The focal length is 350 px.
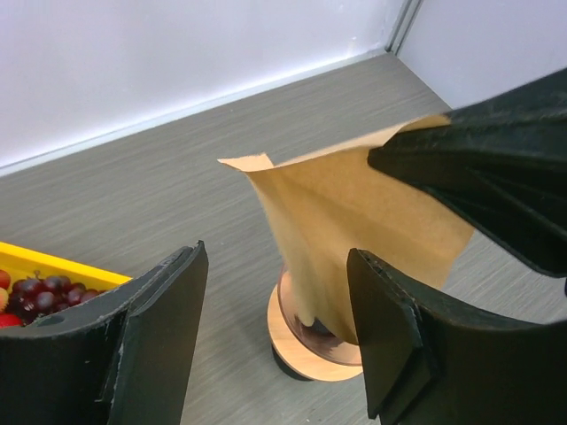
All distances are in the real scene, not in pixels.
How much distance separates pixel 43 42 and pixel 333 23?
51.5cm

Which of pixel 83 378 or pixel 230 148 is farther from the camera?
pixel 230 148

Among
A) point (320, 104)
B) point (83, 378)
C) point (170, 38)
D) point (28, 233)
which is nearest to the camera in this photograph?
point (83, 378)

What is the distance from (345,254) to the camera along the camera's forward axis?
15.2cm

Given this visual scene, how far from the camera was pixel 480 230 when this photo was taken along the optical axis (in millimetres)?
129

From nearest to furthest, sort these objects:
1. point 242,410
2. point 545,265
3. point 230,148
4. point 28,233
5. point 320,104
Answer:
point 545,265
point 242,410
point 28,233
point 230,148
point 320,104

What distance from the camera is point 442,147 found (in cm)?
10.9

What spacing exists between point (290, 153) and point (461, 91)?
429 mm

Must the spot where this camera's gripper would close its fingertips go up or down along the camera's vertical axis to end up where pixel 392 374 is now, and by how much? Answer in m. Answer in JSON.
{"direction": "down", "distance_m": 0.025}

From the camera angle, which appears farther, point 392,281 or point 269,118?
point 269,118

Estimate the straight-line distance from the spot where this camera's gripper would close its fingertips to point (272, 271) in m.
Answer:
0.371

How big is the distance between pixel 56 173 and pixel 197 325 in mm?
548

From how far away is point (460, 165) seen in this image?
111 millimetres

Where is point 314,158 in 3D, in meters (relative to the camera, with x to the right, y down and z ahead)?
(0.011, -0.020, 0.127)

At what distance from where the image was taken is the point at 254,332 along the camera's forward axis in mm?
467

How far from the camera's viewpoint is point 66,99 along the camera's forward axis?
20.85 inches

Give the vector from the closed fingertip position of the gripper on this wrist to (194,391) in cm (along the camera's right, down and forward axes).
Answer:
(-10.7, 19.9, 27.3)

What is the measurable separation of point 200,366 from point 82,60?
46.0 centimetres

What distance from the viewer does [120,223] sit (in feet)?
1.714

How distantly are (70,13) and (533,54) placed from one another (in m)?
0.743

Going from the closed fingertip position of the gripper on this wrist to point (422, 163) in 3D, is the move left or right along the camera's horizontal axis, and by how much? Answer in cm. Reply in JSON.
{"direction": "right", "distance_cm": 5.1}

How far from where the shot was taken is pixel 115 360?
0.067 m

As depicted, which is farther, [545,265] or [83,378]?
[545,265]

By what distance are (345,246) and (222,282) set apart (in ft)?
1.228

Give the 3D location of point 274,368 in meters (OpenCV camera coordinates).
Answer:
(-0.013, 0.199, 0.447)

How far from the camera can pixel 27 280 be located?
0.397 m

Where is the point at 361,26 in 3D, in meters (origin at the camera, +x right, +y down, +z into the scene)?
(0.170, -0.412, 0.755)
